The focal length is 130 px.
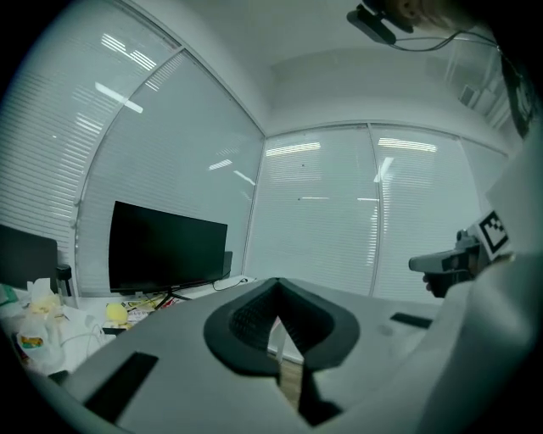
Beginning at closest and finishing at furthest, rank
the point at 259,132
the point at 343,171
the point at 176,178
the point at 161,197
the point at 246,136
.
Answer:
the point at 161,197, the point at 176,178, the point at 343,171, the point at 246,136, the point at 259,132

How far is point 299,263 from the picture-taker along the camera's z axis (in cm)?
103.6

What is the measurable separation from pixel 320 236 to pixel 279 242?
1.192ft

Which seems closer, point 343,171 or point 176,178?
point 176,178

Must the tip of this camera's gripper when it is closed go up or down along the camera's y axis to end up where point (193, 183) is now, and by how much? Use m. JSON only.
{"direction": "up", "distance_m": 0.274}

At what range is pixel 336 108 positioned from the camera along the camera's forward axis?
3.747ft

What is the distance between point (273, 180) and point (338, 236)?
0.816 m

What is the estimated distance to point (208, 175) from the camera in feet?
2.803

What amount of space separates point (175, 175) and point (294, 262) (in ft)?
3.552

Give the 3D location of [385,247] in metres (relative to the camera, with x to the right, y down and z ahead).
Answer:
(0.857, 0.232, 0.774)

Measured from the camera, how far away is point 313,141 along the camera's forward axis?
1184 millimetres

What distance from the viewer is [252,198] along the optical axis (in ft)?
4.398

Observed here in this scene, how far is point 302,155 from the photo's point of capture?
1.208 m

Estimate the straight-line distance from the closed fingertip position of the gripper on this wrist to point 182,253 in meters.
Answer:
0.656

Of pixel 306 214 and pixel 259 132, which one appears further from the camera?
pixel 259 132

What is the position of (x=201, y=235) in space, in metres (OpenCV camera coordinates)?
(-0.395, 0.104, 0.656)

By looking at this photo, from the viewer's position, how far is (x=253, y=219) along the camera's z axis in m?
1.314

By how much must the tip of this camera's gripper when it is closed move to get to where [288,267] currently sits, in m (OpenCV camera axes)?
(0.127, 0.390, 0.958)

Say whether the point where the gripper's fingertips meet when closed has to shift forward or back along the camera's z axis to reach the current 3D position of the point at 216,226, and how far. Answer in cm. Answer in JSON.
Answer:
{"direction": "forward", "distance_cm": 63.8}

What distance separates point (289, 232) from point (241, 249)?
19.90 inches

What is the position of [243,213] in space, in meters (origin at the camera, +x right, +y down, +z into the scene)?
(-0.280, -0.034, 1.236)

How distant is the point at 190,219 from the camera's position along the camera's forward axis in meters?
0.602

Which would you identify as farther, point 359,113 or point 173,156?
point 359,113

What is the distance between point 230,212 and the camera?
1.078 meters

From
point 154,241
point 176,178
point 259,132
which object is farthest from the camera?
point 259,132

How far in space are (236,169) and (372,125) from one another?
4.720ft

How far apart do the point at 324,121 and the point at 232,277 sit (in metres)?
1.871
